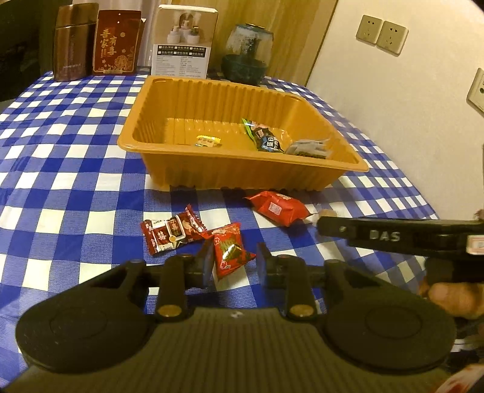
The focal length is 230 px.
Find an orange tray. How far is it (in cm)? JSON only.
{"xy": [172, 111], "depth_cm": 33.0}
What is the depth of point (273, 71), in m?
0.66
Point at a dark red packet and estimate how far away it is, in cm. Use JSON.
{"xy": [163, 235], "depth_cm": 17.8}
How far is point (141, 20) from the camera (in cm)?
36.8
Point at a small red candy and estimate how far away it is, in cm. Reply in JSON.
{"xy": [283, 209], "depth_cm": 21.0}
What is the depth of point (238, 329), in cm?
5.3
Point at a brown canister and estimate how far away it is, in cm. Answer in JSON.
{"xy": [69, 44], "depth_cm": 31.8}
